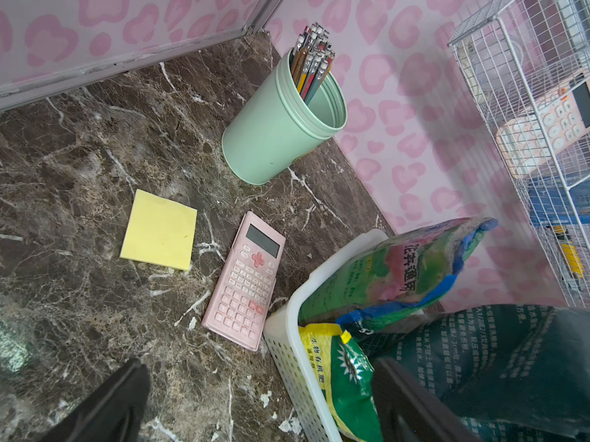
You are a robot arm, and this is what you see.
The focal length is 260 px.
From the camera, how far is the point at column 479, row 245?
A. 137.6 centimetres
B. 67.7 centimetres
B
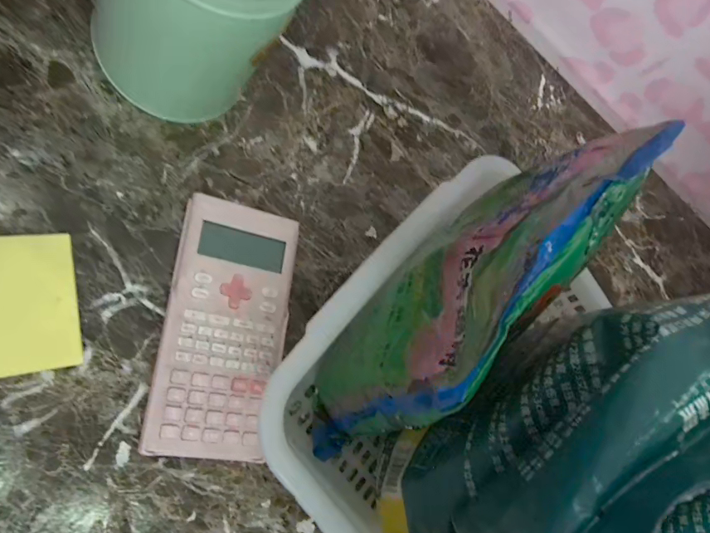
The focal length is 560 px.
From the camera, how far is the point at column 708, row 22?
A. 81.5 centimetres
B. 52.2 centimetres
B
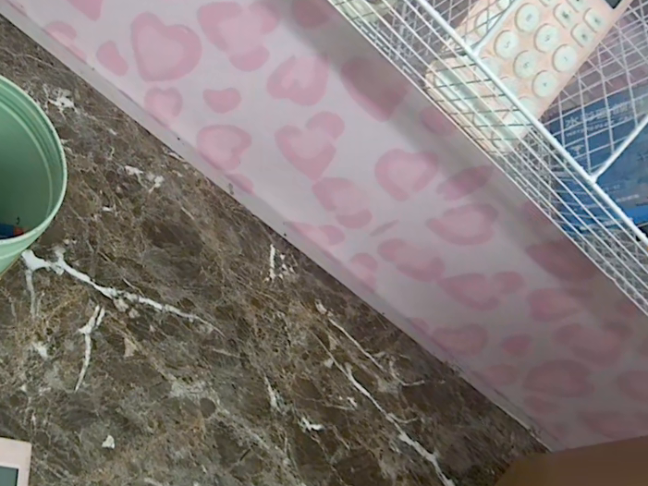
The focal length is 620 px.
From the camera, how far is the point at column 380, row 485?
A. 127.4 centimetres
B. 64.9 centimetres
B
